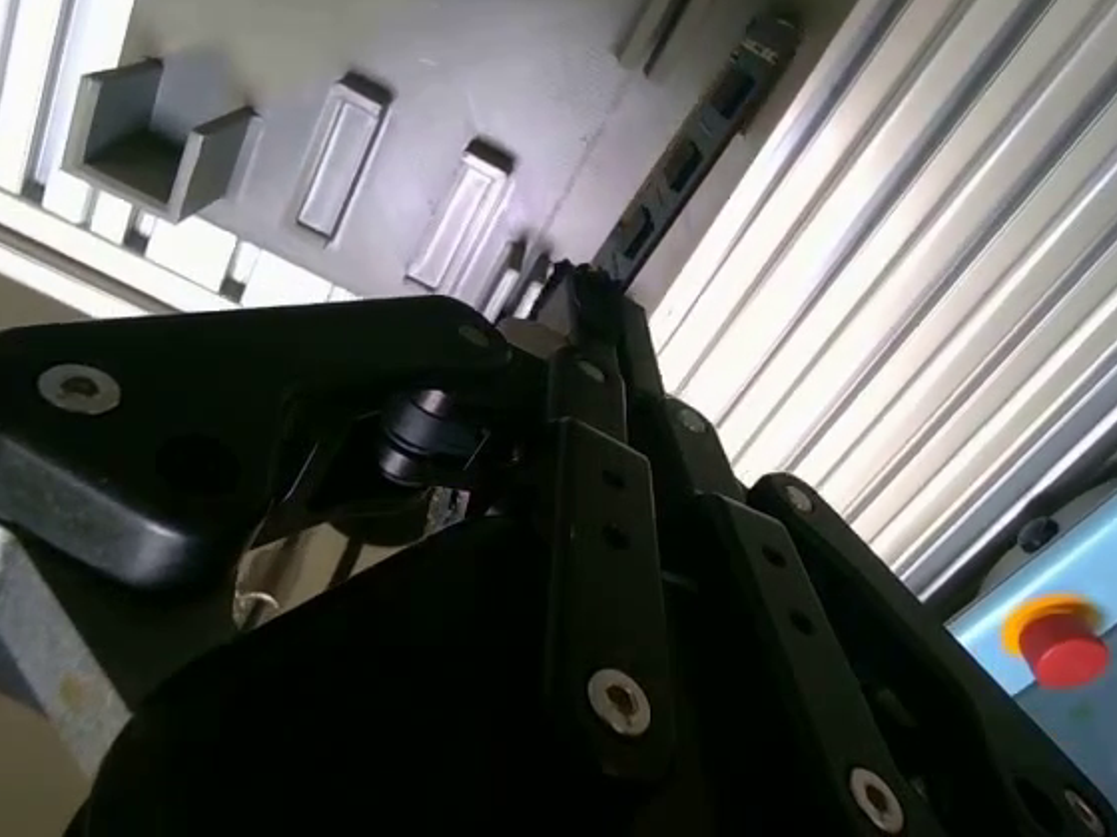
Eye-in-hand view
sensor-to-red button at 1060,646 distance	11.9 inches
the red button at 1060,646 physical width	1.0 inches
